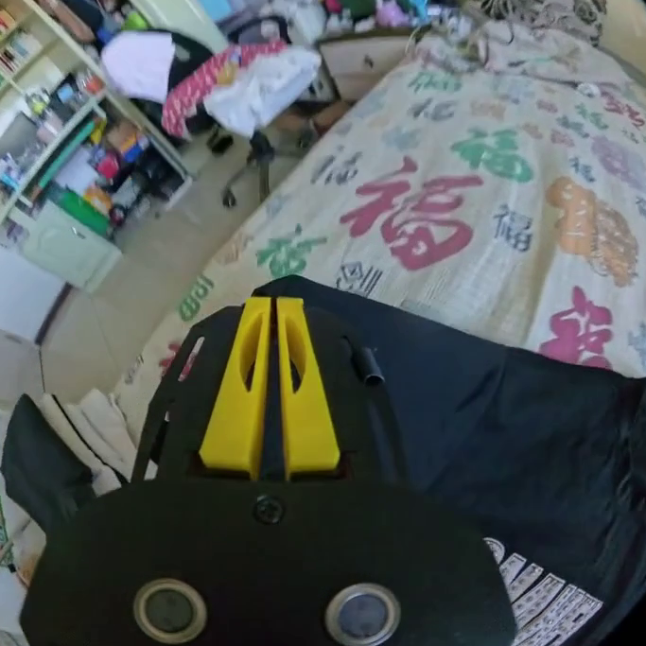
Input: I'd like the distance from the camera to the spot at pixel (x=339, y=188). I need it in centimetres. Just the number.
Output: 42.2
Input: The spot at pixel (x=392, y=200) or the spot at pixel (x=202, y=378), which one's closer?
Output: spot at pixel (x=202, y=378)
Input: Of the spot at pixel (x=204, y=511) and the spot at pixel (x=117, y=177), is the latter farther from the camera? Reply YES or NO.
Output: YES
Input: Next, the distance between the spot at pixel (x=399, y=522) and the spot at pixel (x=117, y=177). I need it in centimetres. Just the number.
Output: 233.6
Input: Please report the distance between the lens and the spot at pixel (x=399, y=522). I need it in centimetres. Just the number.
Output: 4.7
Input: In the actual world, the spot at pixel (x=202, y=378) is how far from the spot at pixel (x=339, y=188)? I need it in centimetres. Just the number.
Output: 43.1
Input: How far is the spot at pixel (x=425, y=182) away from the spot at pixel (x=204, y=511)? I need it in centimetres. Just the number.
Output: 45.3
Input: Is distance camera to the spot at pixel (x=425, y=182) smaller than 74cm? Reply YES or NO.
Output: YES
